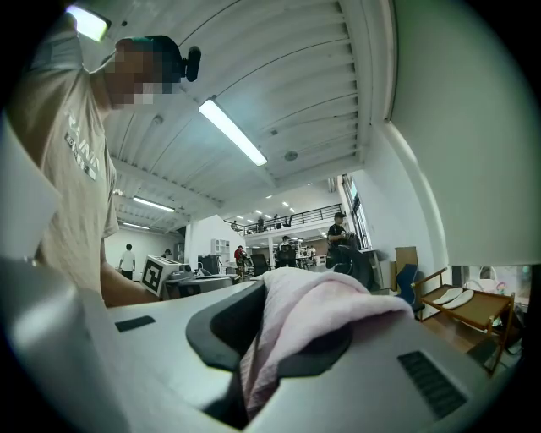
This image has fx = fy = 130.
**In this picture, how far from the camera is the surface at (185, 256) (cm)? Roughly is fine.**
About 401 centimetres

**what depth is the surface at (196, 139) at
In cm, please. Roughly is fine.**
About 163 centimetres

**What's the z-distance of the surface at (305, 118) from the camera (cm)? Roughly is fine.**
About 153 centimetres

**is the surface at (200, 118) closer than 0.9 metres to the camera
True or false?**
False

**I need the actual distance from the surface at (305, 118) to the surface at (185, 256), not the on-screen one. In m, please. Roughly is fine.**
About 5.22 metres

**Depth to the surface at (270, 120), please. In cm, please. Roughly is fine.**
About 153 centimetres

